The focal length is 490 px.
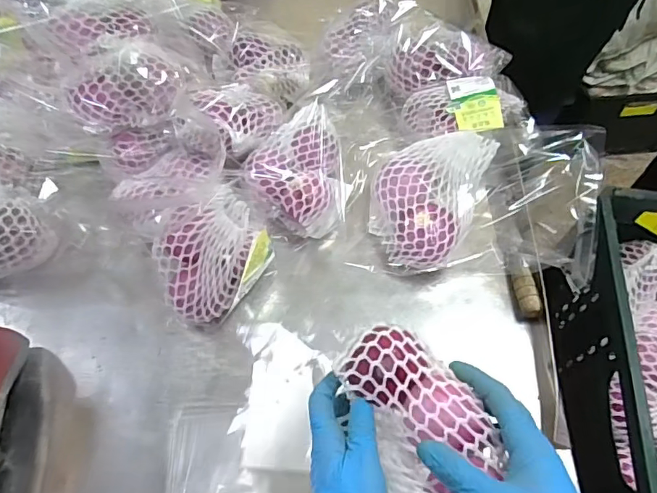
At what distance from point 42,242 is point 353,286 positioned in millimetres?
402

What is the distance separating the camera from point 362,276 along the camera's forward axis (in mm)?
641

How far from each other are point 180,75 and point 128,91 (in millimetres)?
71

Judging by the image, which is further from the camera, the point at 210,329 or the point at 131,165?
the point at 131,165

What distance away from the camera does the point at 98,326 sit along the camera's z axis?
2.087 feet

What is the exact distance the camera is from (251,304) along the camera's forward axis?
0.632 metres

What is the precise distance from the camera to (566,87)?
109.7 cm

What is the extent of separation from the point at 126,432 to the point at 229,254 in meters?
0.237

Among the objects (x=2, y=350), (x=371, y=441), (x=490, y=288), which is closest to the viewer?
(x=371, y=441)

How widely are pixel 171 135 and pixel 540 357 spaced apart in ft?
1.856

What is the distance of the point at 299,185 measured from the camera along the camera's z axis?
2.102ft

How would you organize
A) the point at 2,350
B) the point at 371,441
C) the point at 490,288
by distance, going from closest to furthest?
the point at 371,441, the point at 2,350, the point at 490,288

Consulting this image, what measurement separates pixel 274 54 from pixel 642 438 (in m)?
0.678

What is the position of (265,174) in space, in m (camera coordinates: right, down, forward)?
(-0.083, -0.095, 0.653)

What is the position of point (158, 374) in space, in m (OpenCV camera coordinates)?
(-0.203, 0.153, 0.591)

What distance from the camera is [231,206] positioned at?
549mm

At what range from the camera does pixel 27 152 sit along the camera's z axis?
2.186 feet

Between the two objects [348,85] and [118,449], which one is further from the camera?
[348,85]

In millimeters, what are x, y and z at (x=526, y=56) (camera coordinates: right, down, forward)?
(408, -390, 1017)

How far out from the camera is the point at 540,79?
40.77 inches

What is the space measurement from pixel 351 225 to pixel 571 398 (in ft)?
1.239

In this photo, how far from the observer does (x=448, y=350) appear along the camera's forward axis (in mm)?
607

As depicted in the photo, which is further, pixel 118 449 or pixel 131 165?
pixel 131 165
